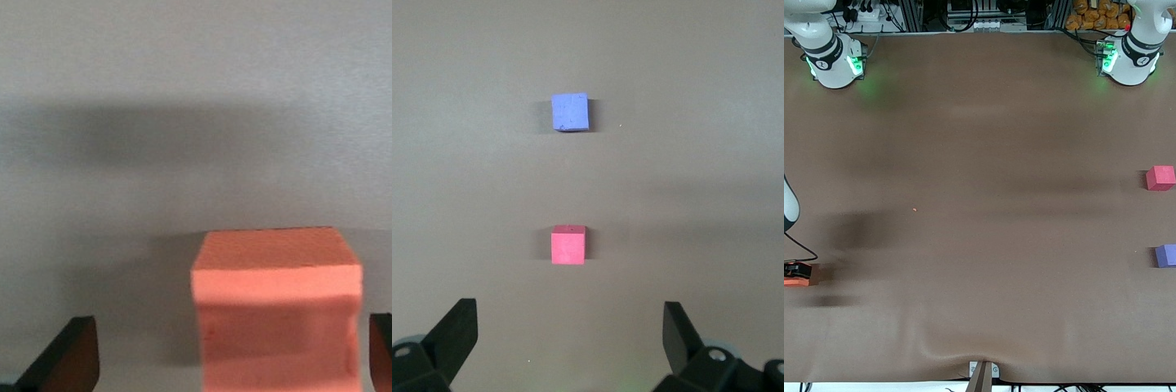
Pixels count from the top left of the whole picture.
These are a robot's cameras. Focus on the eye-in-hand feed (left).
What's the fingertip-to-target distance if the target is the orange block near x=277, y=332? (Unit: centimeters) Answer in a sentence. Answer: Measured from the fingertips, the orange block near x=277, y=332 is 1.6 cm away.
